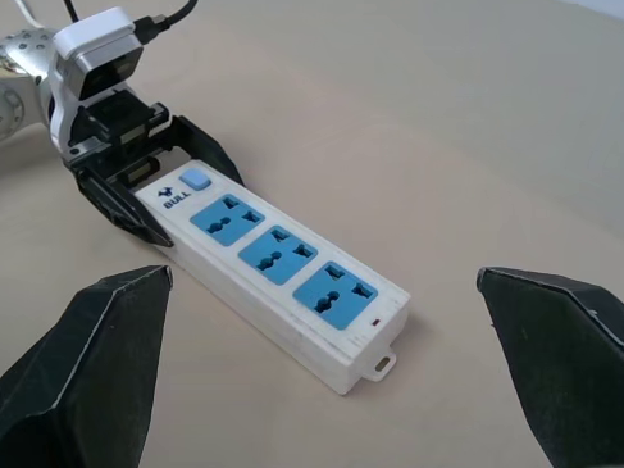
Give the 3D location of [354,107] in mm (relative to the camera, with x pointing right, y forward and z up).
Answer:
(39, 471, 118)

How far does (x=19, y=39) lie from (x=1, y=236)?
0.459 ft

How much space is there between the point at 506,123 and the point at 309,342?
31.8 cm

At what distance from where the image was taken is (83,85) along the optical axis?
28.9 centimetres

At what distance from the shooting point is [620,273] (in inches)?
13.44

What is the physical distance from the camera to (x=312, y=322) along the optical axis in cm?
25.8

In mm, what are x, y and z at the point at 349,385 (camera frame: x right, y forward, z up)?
(19, 259, -77)

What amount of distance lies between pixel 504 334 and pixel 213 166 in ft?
0.924

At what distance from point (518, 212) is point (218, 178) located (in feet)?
0.722

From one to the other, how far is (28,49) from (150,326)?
333 mm

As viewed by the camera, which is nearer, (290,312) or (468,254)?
(290,312)

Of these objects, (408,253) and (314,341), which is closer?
(314,341)

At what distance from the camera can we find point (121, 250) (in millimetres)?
330

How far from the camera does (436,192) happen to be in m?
0.389

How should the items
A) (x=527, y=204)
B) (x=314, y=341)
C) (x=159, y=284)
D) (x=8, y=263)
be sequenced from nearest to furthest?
(x=159, y=284)
(x=314, y=341)
(x=8, y=263)
(x=527, y=204)

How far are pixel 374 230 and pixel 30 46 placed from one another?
10.76 inches

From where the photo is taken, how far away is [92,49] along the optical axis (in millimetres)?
276

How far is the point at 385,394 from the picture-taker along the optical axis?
10.54 inches

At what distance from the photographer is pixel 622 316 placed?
0.237ft

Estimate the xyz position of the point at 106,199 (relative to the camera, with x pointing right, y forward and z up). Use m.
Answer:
(-0.127, 0.306, 0.021)

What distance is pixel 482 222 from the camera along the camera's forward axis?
1.211 ft

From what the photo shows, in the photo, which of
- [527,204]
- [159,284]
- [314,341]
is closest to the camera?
[159,284]

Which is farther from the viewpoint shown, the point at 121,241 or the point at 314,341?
the point at 121,241
